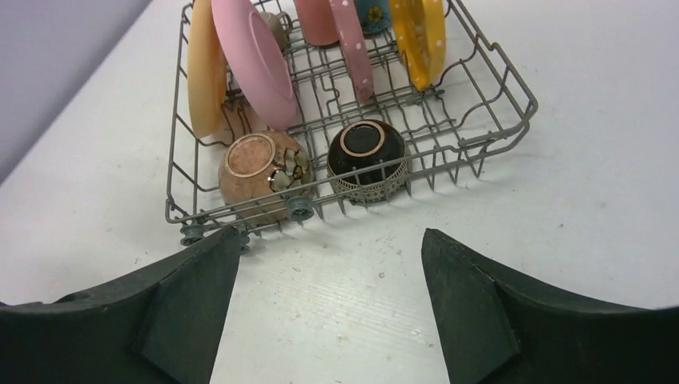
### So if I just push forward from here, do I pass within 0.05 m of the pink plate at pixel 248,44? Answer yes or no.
No

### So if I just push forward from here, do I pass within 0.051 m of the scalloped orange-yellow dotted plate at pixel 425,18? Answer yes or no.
No

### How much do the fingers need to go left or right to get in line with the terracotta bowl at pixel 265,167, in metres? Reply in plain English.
0.082 m to the left.

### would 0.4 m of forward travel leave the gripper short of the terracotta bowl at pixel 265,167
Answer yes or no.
No

